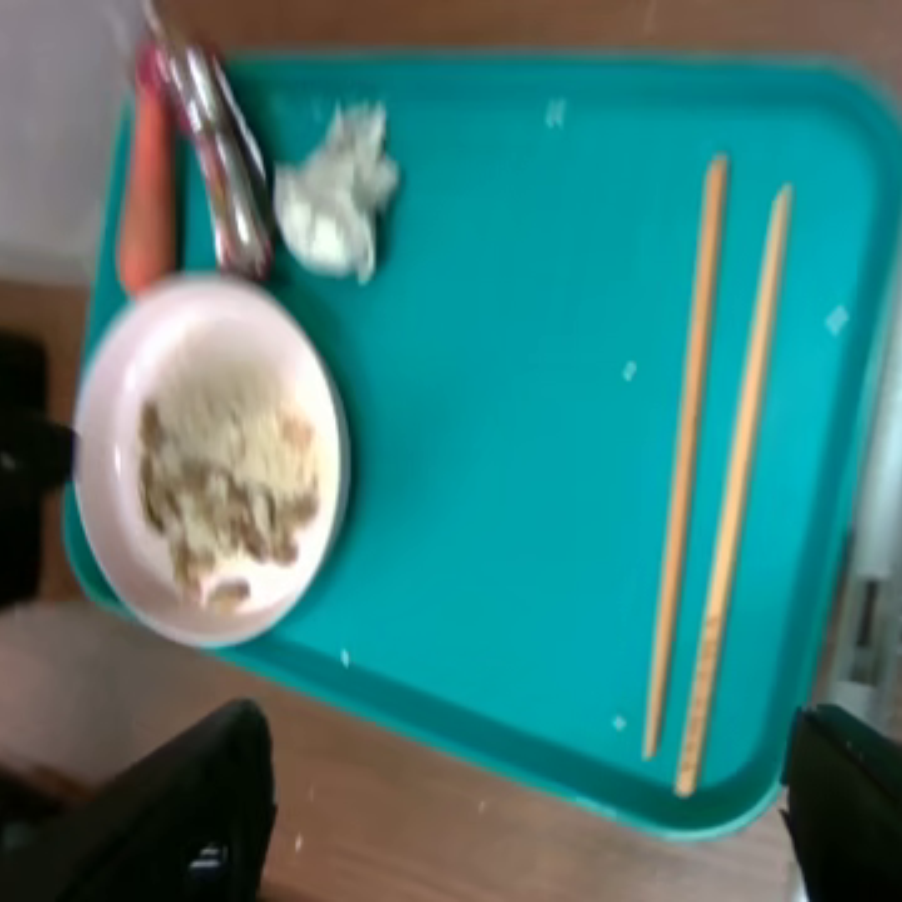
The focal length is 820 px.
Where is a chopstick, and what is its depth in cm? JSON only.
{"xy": [712, 224], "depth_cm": 32.3}
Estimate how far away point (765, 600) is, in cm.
31.8
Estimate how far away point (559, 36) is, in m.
0.358
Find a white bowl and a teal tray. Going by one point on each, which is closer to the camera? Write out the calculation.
White bowl: pixel (204, 314), depth ≈ 42.5 cm
Teal tray: pixel (467, 630), depth ≈ 37.3 cm
Comparison: 37.3 < 42.5
Closer to the camera: teal tray
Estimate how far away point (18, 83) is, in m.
0.399
